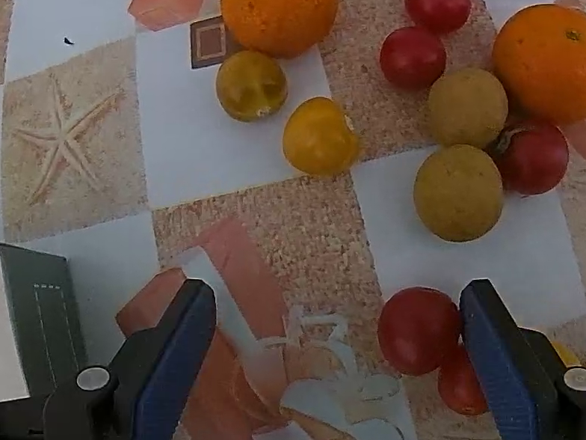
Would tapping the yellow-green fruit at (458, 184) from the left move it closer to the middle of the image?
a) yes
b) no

b) no

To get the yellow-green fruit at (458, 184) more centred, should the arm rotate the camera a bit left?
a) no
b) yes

a) no

